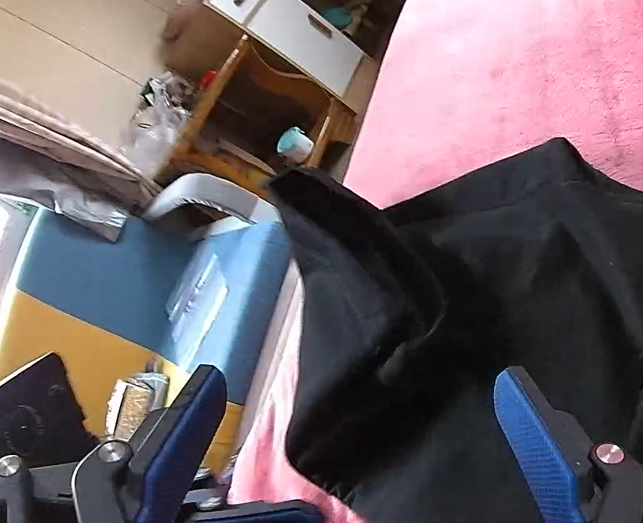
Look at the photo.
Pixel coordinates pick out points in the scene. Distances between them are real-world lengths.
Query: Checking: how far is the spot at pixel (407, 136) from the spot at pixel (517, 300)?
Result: I'd say 22.8 cm.
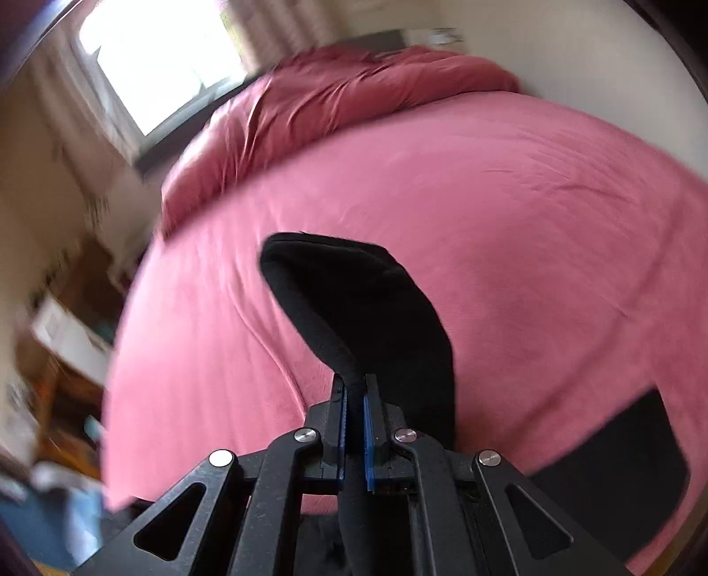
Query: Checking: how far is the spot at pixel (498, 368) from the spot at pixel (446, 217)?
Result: I'd say 22.8 cm.
